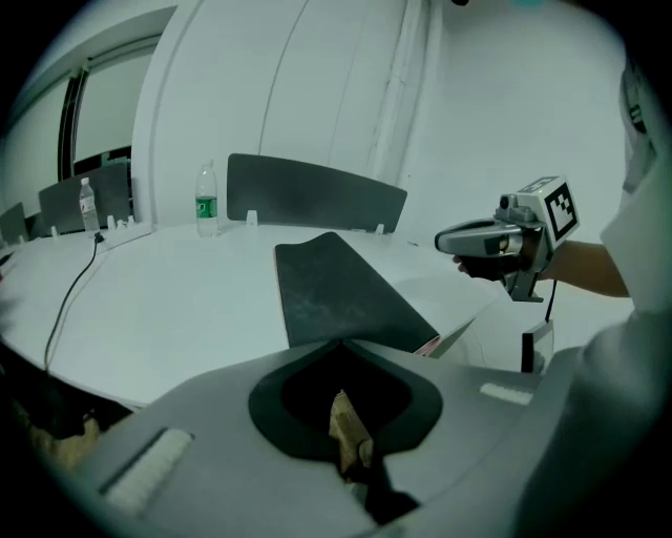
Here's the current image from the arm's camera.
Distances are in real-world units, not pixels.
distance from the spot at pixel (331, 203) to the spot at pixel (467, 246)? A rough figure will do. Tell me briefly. Just about 56 centimeters.
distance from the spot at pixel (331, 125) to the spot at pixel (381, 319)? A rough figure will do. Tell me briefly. Just about 77 centimeters.
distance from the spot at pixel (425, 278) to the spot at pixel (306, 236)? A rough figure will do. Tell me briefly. Just about 42 centimeters.
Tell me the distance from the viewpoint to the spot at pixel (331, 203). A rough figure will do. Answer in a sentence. That's 62 centimeters.
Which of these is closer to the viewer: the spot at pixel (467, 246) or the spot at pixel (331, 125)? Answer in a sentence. It looks like the spot at pixel (467, 246) is nearer.
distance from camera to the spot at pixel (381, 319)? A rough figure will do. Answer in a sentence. The spot at pixel (381, 319) sits about 22 centimeters away.
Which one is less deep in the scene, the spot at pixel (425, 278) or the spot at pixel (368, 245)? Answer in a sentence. The nearer one is the spot at pixel (425, 278).
